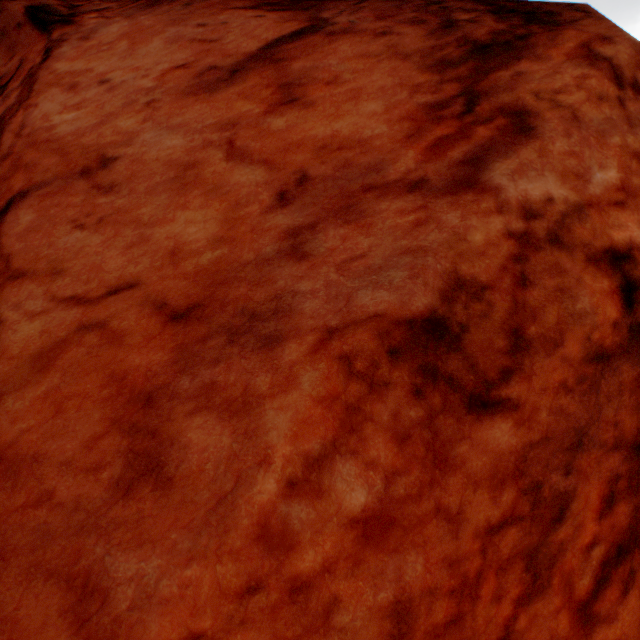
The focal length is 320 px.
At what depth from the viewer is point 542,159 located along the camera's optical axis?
1884 millimetres

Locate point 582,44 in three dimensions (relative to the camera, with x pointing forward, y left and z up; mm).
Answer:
(2207, -1810, 1900)

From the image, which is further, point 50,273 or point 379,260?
point 50,273

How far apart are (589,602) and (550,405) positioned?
3.64ft

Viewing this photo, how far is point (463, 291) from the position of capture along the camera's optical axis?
1.66 metres

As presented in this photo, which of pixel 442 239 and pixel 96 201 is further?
pixel 96 201

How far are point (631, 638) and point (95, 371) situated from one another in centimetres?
336

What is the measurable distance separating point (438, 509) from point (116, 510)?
1.45 m

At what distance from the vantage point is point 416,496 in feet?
4.71

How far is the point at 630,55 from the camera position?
83.4 inches

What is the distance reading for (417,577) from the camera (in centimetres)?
141

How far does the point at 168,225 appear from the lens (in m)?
2.18

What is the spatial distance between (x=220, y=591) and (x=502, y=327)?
5.69 ft

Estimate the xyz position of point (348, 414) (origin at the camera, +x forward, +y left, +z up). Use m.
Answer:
(1.49, -0.13, -0.44)

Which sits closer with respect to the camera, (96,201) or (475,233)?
(475,233)

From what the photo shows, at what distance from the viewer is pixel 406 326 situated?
63.3 inches

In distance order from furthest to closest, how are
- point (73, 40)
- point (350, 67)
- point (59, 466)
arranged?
1. point (73, 40)
2. point (350, 67)
3. point (59, 466)

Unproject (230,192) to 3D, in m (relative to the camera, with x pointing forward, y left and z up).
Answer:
(2.21, 0.62, 0.88)

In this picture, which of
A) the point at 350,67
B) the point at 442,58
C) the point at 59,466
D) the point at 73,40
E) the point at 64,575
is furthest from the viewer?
the point at 73,40

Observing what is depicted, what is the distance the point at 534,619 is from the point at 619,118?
291 centimetres

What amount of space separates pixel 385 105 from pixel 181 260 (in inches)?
71.1

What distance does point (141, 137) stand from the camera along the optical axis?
106 inches

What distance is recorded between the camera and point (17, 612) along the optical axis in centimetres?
134
